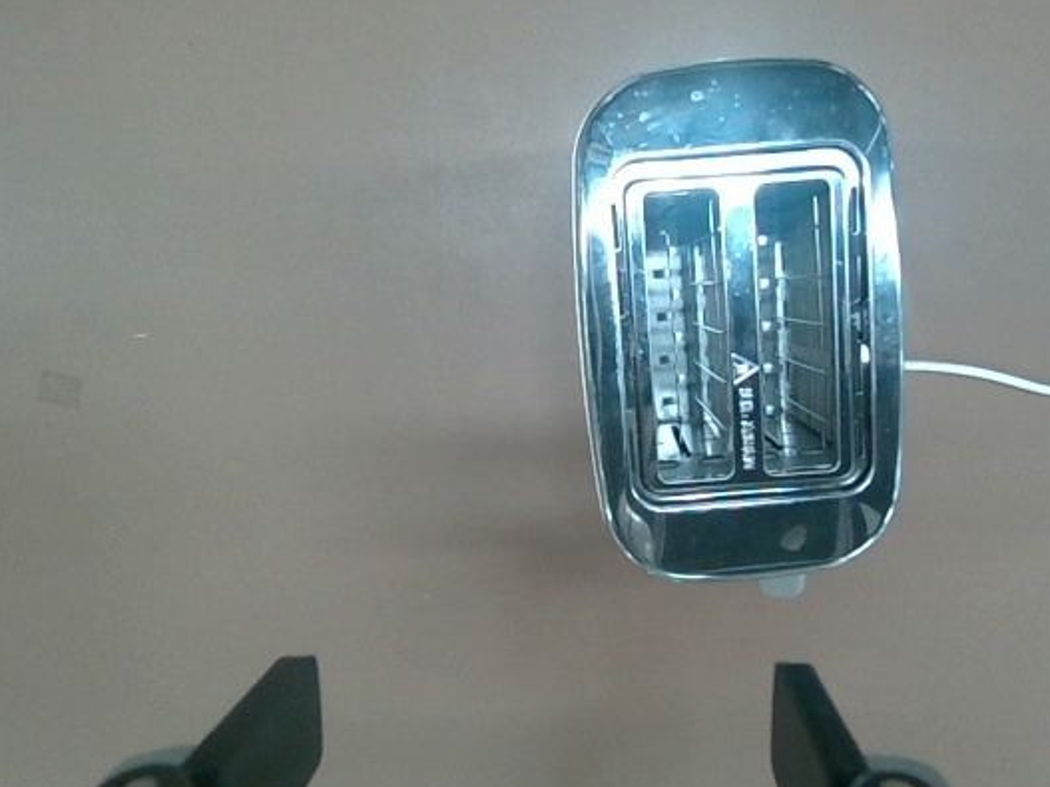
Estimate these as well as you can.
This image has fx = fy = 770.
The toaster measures 0.16m across.
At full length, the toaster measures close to 0.25m.
